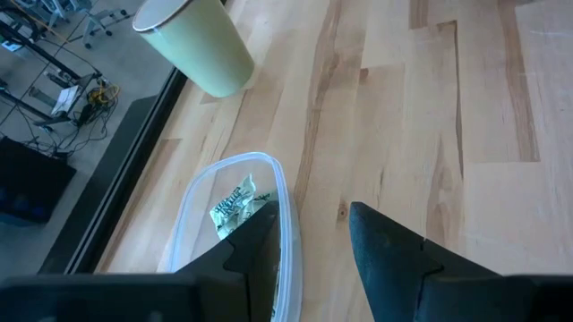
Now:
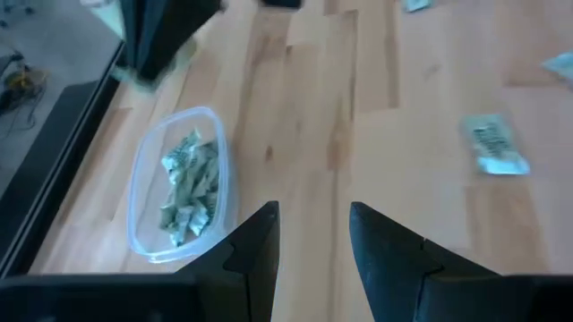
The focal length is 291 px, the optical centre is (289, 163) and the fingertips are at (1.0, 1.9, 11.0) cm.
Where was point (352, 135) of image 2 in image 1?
[462, 195]
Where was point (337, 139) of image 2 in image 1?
[441, 202]
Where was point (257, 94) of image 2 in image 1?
[325, 130]
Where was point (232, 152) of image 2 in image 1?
[295, 207]
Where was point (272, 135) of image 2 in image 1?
[346, 188]
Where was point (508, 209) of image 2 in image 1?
out of view
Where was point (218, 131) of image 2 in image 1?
[278, 177]
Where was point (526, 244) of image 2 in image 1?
out of view
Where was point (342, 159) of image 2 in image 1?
[451, 231]
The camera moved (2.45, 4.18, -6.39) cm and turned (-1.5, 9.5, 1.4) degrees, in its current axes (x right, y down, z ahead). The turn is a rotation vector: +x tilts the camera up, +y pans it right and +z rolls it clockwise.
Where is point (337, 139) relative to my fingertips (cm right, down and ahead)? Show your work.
In image 1: (441, 202)
Lens distortion: small
Without the rotation = (441, 202) rotated by (1.5, -9.5, -1.4) degrees = (384, 189)
Parallax in y = 189 − 139 = 50 px
Pixels from centre = 189 − 163 = 26 px
Depth = (focal length × move down − pixels from centre × move ahead) ÷ parallax = (291 × 4.18 − 26 × (-6.39)) ÷ 50 = (1216.38 − (-166.14)) ÷ 50 = 1382.52 ÷ 50 = 27.7 cm
Right of the camera = (x − centre x) × depth ÷ focal length = (337 − 289) × 27.7 ÷ 291 = 4.6 cm
Down from the camera = (y − centre y) × depth ÷ focal length = (139 − 163) × 27.7 ÷ 291 = -2.3 cm
From the fingertips = (right, down, depth) − fingertips = (4.6, -2.3, 27.7) − (1.0, 1.9, 11.0) = (3.6, -4.2, 16.7) cm
Between the fingers? no
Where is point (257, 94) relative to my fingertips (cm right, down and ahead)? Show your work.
In image 1: (325, 130)
Lens distortion: small
Without the rotation = (325, 130) rotated by (1.5, -9.5, -1.4) degrees = (276, 122)
Parallax in y = 122 − 94 = 28 px
Pixels from centre = 122 − 163 = -41 px
Depth = (focal length × move down − pixels from centre × move ahead) ÷ parallax = (291 × 4.18 − (-41) × (-6.39)) ÷ 28 = (1216.38 − 261.99) ÷ 28 = 954.39 ÷ 28 = 34.1 cm
Right of the camera = (x − centre x) × depth ÷ focal length = (257 − 289) × 34.1 ÷ 291 = -3.7 cm
Down from the camera = (y − centre y) × depth ÷ focal length = (94 − 163) × 34.1 ÷ 291 = -8.1 cm
From the fingertips = (right, down, depth) − fingertips = (-3.7, -8.1, 34.1) − (1.0, 1.9, 11.0) = (-4.7, -10.0, 23.1) cm
Between the fingers? no
